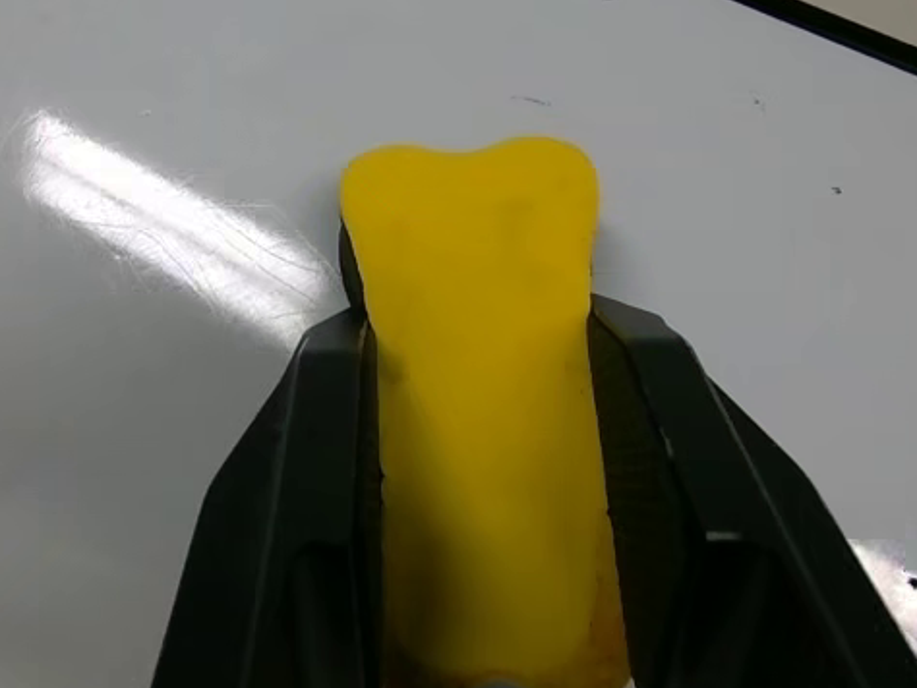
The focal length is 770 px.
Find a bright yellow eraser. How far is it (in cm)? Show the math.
Pixel: (478, 379)
Edge pixels: (466, 150), (501, 681)
Apparent size = sqrt((501 - 466)^2 + (681 - 150)^2) = 532 px
Real size ≈ 6.4 cm
Distance from the camera = focal length * real size / apparent size = 770 * 6.4 / 532 = 9.3 cm
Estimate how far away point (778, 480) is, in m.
0.067
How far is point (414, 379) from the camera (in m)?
0.090
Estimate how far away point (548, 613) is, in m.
0.081
